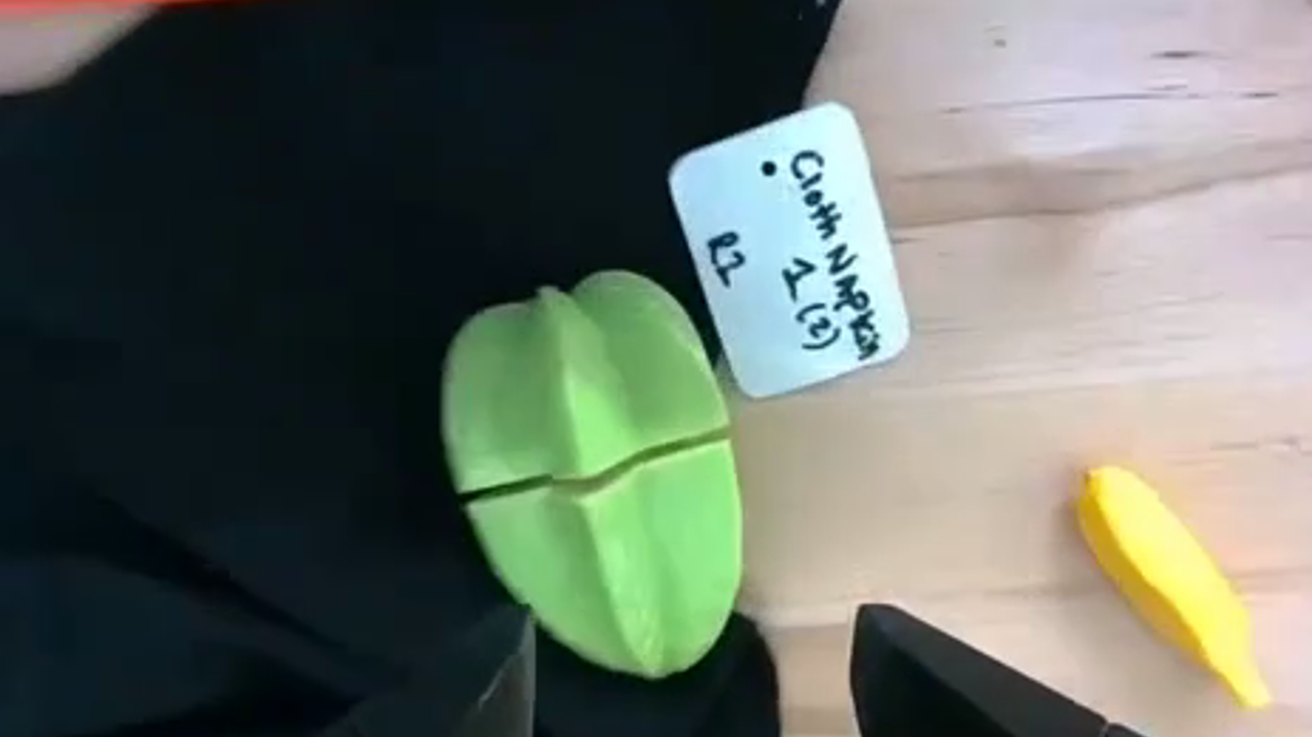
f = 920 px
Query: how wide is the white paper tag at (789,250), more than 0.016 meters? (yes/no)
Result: yes
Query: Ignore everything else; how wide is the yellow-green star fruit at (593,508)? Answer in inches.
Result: Around 2.0 inches across.
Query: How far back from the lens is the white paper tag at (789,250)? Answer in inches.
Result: Close to 6.9 inches.
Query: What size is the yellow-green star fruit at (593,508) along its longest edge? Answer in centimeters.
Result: It comes to about 7.6 centimeters.
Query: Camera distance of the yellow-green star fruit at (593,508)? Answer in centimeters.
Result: Estimated at 15.6 centimeters.
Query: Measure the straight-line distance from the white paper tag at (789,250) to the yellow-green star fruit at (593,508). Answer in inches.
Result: About 2.5 inches, straight-line.
